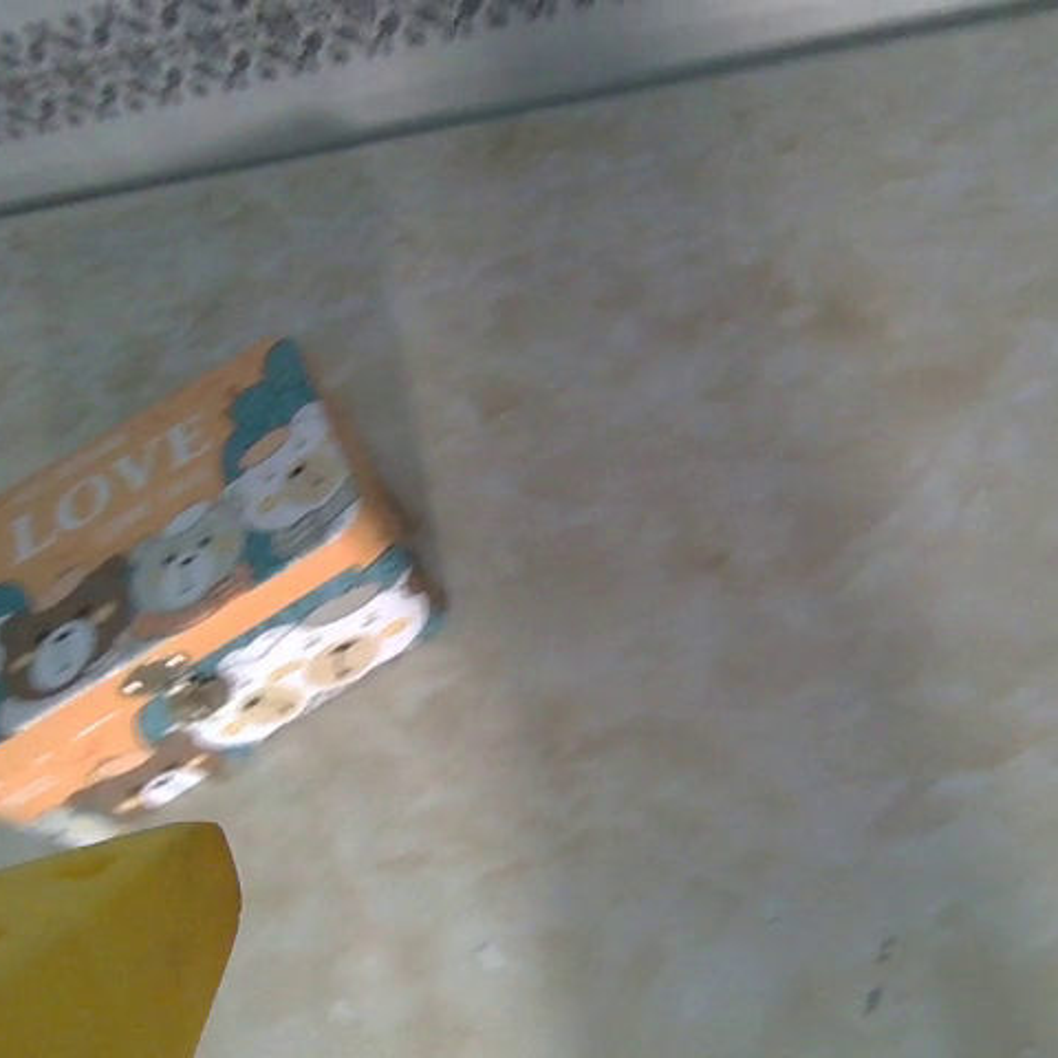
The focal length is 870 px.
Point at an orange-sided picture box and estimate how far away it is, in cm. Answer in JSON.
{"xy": [177, 589], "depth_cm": 28.9}
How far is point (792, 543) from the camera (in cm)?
32.2
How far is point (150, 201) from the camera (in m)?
0.634
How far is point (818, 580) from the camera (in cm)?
31.1
